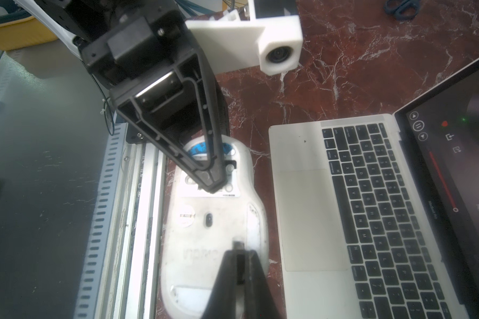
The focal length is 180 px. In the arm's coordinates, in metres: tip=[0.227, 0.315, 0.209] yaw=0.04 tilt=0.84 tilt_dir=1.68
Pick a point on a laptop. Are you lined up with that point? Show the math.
Laptop: pixel (385, 184)
Going straight down, the gripper lands at: (249, 242)
Offset right in the image ≈ 0.209 m
Offset up in the image ≈ 0.079 m
Image right, in the arm's axes = (cos(yaw), sin(yaw)) = (cos(0.04), sin(0.04)) = (0.999, 0.040)
Image up, in the arm's axes = (-sin(yaw), cos(yaw)) = (-0.040, 0.999)
Move = offset right * image right + offset up * image up = 0.209 * (0.999, 0.040) + 0.079 * (-0.040, 0.999) = (0.206, 0.087) m
Goal = tip + move = (0.227, 0.315) + (0.206, 0.087) = (0.433, 0.402) m
Distance to move = sqrt(0.206^2 + 0.087^2) = 0.224 m
Lined up (within 0.02 m)? 0.224 >= 0.02, so no
